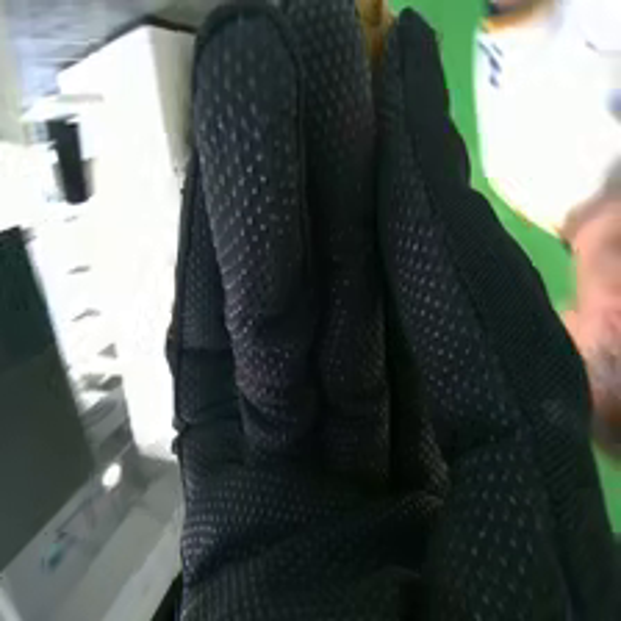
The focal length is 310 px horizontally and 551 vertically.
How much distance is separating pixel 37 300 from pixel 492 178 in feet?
3.314

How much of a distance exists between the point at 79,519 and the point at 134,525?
15.11 inches

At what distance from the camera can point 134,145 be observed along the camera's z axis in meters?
1.799

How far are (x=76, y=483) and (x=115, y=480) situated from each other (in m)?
2.279

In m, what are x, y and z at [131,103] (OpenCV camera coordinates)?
(-1.007, -0.637, 1.720)

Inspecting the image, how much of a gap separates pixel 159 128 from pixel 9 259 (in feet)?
4.047

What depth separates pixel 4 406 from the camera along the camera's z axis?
58.4 cm

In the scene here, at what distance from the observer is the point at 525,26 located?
57.6cm

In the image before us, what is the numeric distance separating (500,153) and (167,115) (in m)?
1.623

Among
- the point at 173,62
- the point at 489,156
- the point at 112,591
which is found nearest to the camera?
the point at 489,156

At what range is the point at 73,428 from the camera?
69.4 centimetres

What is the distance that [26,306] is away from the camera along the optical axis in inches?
24.94

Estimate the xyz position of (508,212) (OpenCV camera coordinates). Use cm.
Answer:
(45.9, -12.8, 73.3)

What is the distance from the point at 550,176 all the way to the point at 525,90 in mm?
120

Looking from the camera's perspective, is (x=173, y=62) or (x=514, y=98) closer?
(x=514, y=98)

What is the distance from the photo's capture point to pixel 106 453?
8.693ft

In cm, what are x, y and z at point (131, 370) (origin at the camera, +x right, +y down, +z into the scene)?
(-146.9, 28.1, 251.4)

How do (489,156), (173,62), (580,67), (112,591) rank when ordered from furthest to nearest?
(112,591), (173,62), (489,156), (580,67)

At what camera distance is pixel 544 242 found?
714 millimetres

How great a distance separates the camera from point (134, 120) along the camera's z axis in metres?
1.749

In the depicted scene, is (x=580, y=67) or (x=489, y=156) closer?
(x=580, y=67)

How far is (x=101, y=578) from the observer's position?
88.23 inches

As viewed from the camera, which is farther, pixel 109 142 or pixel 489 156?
pixel 109 142
